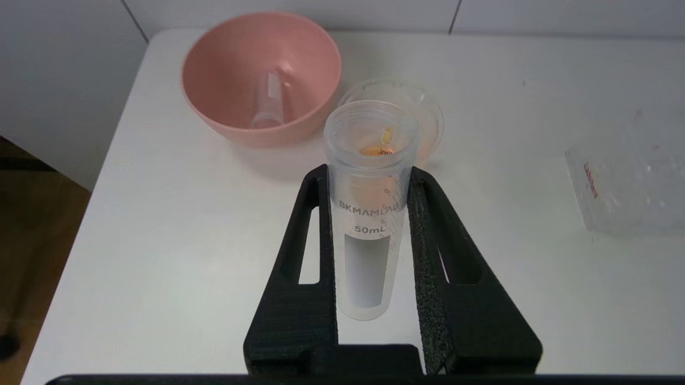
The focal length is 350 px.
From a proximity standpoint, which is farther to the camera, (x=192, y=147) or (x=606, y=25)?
(x=606, y=25)

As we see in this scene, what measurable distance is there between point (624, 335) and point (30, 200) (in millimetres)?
1622

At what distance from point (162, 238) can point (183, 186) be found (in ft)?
0.19

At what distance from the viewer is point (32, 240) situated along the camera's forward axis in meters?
1.15

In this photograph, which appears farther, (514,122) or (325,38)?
(514,122)

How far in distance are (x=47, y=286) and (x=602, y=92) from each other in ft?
4.82

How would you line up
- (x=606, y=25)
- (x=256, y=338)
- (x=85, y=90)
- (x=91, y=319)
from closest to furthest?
(x=256, y=338) < (x=91, y=319) < (x=606, y=25) < (x=85, y=90)

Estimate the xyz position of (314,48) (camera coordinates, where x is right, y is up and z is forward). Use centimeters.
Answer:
(-2.5, 14.6, 35.6)

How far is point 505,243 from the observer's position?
0.33 m

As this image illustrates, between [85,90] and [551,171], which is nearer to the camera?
[551,171]

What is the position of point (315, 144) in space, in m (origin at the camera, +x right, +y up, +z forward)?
(-0.026, 0.050, 0.379)

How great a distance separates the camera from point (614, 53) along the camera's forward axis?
16.86 inches

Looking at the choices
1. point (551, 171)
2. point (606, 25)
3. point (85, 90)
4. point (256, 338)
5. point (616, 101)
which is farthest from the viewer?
point (85, 90)

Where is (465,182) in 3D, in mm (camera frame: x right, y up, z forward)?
(131, 8, 356)

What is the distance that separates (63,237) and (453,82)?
1.33 metres

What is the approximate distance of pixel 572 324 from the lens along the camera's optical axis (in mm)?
298

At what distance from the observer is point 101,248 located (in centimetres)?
33.2

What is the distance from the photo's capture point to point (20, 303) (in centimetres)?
105.7

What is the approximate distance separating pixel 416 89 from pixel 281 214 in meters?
0.21

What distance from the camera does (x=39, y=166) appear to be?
49.04 inches

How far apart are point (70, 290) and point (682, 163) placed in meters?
0.62

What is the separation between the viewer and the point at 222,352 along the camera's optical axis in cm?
29.2

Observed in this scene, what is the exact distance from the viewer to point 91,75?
20.50 inches
